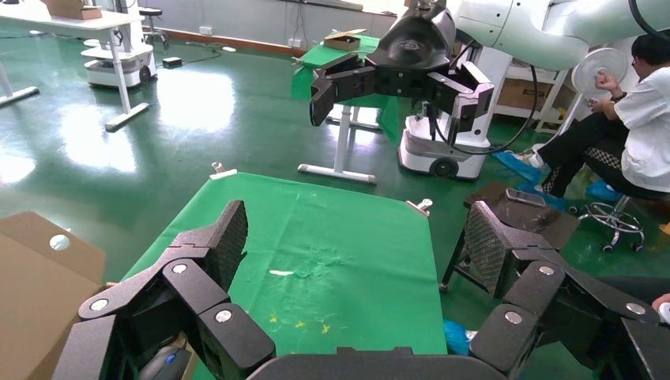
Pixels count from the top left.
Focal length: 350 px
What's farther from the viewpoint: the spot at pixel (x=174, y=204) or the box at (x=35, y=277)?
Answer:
spot at pixel (x=174, y=204)
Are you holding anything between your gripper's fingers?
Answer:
No, they're empty.
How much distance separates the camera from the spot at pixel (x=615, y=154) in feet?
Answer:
5.7
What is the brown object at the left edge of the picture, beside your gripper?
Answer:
An open cardboard box
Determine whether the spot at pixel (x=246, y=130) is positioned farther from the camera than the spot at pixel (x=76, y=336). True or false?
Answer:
True.
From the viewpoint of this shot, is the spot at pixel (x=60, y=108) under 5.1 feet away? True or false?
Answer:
False.
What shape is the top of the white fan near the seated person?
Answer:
The top of the fan is round.
